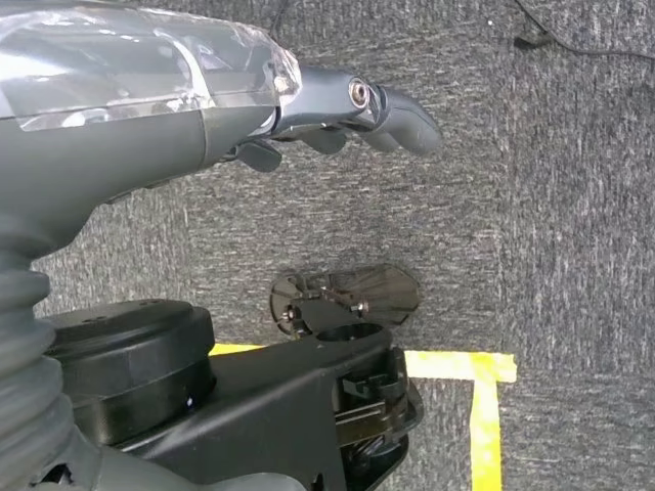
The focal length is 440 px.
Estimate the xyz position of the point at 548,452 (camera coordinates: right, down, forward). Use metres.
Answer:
(0.214, 0.201, 0.418)

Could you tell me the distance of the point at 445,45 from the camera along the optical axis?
0.41m

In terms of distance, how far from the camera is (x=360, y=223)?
1.502ft

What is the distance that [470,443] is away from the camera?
0.45m

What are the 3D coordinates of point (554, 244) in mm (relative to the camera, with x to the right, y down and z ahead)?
(207, -1, 393)

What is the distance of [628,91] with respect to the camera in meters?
0.36

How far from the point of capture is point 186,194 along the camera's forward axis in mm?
531

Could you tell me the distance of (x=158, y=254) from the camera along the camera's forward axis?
55.6 centimetres

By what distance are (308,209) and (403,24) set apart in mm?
206

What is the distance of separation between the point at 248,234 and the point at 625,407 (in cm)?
41.2

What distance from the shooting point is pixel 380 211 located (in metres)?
0.45

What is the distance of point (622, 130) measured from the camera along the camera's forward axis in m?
0.36

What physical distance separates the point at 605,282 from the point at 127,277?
21.38 inches

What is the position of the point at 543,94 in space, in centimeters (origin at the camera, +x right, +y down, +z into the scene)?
(19.2, -13.4, 38.1)

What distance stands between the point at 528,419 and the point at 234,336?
1.086 feet

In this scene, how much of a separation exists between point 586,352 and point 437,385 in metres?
0.14

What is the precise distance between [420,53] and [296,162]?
0.541 feet

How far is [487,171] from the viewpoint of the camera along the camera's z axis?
0.41 m
